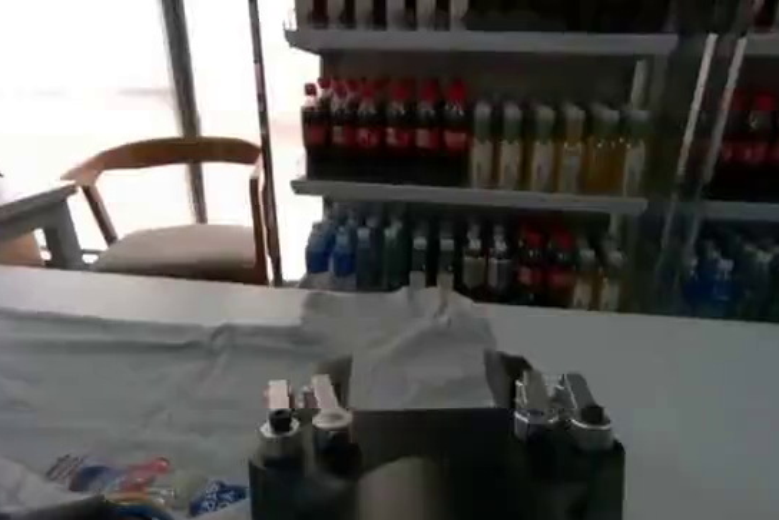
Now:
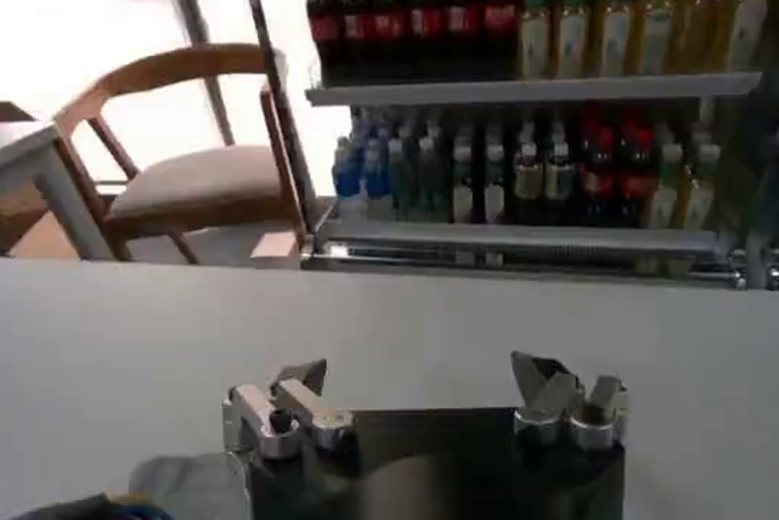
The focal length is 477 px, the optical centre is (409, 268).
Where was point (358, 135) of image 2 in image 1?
[332, 221]
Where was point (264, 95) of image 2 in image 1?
[252, 179]
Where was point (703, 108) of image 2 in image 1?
[612, 224]
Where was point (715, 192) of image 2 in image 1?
[620, 289]
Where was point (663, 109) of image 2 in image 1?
[581, 222]
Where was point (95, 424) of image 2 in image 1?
[172, 370]
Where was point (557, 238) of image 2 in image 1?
hidden
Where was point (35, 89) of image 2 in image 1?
[17, 157]
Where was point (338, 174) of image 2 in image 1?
[310, 253]
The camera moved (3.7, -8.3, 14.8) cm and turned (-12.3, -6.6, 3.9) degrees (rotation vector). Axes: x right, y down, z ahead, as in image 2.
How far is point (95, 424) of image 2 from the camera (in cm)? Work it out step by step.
Match in image 1: (172, 370)
Lens distortion: small
Corrected for the turn = (172, 370) rotated by (12.3, 6.6, -3.9) degrees = (245, 277)
Shift in x = 245 − 95 = 150 px
Pixels from centre = 245 − 409 = -164 px
Depth = (focal length × move right − pixels from centre × move ahead) ÷ shift = (477 × 3.7 − (-164) × 14.8) ÷ 150 = (1764.9 − (-2427.2)) ÷ 150 = 4192.1 ÷ 150 = 27.9 cm
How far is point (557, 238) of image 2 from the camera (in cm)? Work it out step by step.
Match in image 1: hidden, so can't triangulate
Estimated depth ≈ 106.0 cm
